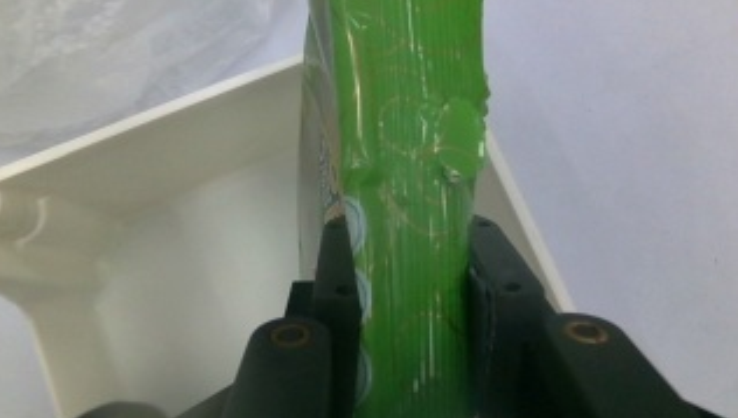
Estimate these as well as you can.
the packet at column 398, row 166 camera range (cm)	8
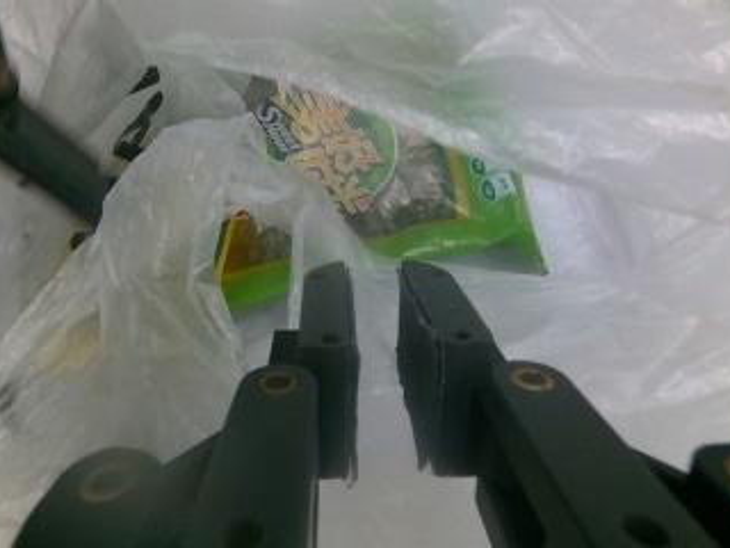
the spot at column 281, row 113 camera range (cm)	19
